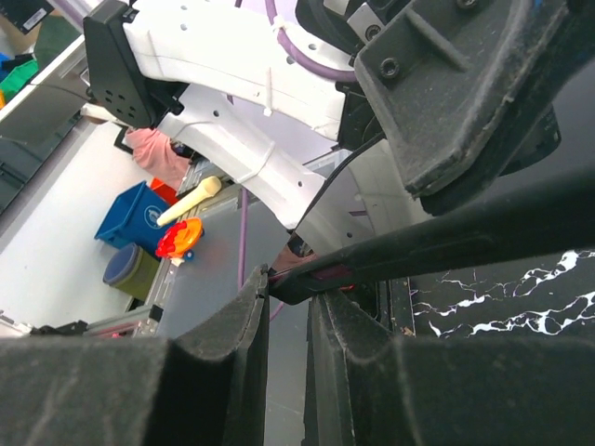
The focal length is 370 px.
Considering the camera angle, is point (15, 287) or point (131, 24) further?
point (15, 287)

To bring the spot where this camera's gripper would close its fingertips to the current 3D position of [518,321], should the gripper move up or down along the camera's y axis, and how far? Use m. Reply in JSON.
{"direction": "down", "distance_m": 0.079}

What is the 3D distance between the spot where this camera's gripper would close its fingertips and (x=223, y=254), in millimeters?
649

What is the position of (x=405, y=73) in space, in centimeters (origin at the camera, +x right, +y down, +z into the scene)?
(3.4, -4.8, 11.5)

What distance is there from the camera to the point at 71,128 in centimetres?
233.9

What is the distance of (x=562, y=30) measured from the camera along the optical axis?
0.076m

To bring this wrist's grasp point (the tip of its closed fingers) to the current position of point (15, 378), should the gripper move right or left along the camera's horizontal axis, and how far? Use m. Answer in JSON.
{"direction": "left", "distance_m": 0.024}

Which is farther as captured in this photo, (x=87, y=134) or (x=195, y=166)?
(x=87, y=134)

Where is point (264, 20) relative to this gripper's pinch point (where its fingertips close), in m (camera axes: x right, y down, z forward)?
(-0.023, -0.171, 0.117)

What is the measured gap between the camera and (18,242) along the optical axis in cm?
192.3

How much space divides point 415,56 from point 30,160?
8.343 ft

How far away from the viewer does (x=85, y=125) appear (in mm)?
2432

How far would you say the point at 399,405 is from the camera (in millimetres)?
33

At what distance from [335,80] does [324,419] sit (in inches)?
8.71

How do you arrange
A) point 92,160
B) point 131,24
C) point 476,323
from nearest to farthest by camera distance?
1. point 131,24
2. point 476,323
3. point 92,160

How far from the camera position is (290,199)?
16.43 inches

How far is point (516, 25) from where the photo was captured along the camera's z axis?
0.073m

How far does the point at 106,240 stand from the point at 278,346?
204.9cm

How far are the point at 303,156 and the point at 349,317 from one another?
2.345ft

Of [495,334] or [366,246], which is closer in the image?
[366,246]

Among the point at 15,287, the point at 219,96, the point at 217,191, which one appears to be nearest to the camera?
the point at 219,96

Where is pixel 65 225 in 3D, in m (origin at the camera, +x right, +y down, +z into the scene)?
(-1.384, -0.008, 2.150)

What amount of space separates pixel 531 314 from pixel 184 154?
1.184m

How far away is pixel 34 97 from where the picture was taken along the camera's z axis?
722 millimetres

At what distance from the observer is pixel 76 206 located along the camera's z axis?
223.7cm

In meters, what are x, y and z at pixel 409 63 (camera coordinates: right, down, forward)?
(0.036, -0.052, 0.116)

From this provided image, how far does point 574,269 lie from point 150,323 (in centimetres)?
73.2
